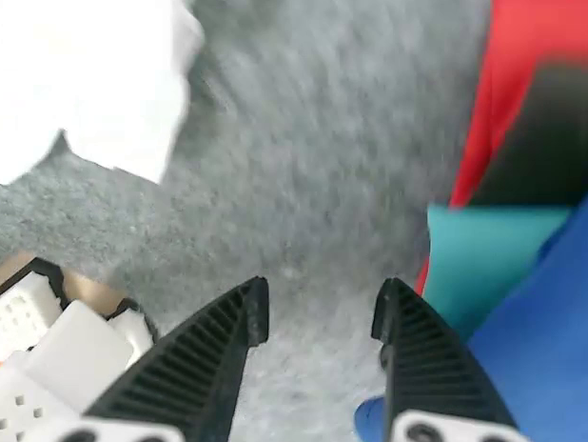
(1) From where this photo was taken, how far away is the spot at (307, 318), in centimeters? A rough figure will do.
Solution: About 23cm.
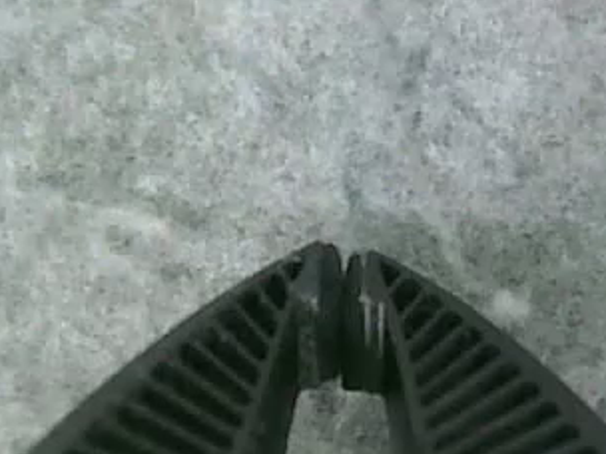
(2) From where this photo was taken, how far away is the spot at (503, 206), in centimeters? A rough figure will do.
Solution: About 14cm.
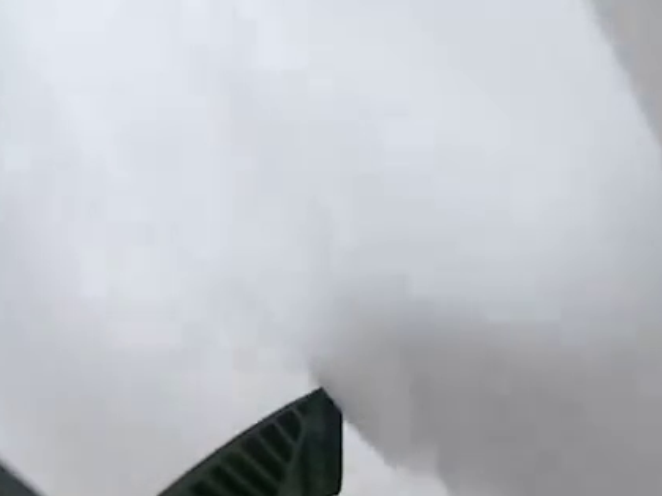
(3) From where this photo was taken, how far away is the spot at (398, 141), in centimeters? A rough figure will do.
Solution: About 12cm.
